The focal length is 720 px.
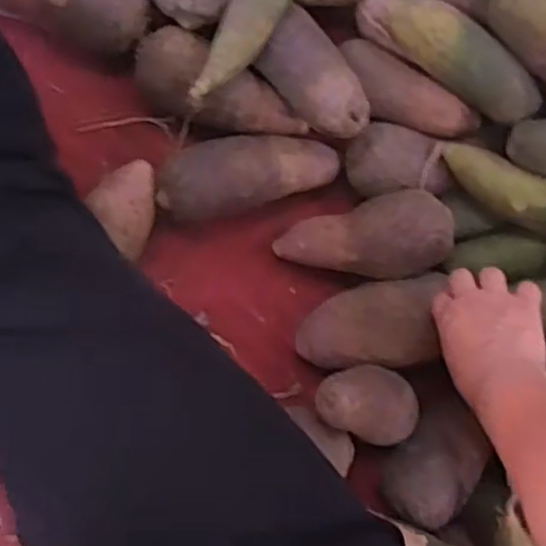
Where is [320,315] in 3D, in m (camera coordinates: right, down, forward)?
(0.046, 0.041, 0.727)

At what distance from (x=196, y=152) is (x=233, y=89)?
0.076 m

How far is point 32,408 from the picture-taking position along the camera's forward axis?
0.439 m

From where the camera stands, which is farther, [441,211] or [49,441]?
[441,211]

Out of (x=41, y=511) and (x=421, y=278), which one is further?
(x=421, y=278)

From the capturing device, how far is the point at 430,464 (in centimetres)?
71.3

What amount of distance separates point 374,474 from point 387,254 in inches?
8.66

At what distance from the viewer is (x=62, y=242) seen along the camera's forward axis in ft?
1.420

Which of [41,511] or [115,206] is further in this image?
[115,206]

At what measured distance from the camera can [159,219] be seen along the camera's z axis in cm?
70.7

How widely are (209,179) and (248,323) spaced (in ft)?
0.554

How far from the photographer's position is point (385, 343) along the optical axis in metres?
0.690

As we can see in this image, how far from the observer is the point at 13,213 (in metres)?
0.424

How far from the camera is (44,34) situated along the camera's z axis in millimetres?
663

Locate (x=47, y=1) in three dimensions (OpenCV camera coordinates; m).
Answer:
(-0.209, -0.252, 0.644)

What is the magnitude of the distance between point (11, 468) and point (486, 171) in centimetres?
50.4

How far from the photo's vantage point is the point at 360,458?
72.2 centimetres

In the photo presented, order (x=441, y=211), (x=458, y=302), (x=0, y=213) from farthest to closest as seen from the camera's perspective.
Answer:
(x=441, y=211) > (x=458, y=302) > (x=0, y=213)

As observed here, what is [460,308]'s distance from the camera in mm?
616

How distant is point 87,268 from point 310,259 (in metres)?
0.315

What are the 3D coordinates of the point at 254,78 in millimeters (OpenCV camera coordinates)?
(-19, -189, 693)

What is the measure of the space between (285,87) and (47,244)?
334mm

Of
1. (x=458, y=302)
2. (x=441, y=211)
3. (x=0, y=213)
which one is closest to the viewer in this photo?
(x=0, y=213)
